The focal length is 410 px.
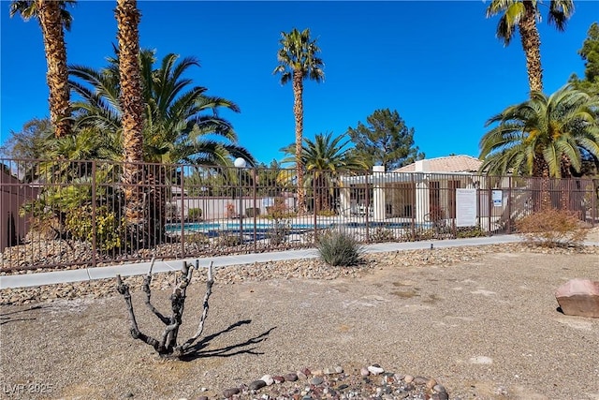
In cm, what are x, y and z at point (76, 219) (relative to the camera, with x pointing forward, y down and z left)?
(1077, 52, 590)

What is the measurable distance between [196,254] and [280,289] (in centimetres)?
450

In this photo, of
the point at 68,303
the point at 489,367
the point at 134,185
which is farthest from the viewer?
the point at 134,185

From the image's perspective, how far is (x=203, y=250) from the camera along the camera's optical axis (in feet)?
38.5

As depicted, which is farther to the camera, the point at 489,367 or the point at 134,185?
the point at 134,185

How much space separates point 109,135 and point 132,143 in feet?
11.7

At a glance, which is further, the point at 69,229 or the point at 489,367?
the point at 69,229

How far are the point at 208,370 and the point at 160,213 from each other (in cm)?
859

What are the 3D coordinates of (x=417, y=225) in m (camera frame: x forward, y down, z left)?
(16.28, 1.01, -4.73)

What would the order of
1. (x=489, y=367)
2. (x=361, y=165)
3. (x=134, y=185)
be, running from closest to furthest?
(x=489, y=367), (x=134, y=185), (x=361, y=165)

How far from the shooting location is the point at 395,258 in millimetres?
11062

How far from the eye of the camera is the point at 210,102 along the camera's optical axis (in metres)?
16.7

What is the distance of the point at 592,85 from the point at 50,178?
30993 millimetres

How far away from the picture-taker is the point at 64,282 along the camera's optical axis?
808cm

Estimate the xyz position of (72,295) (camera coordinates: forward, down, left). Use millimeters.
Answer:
(7168, 1679, 3992)

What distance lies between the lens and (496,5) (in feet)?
68.9

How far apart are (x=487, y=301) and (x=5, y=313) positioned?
7468 millimetres

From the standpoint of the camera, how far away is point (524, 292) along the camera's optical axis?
7199 millimetres

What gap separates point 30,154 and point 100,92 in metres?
21.3

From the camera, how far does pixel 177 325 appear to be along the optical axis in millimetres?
4125

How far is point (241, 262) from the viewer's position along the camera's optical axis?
1028 centimetres

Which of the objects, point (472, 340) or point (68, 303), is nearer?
point (472, 340)

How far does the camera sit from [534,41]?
2020 cm
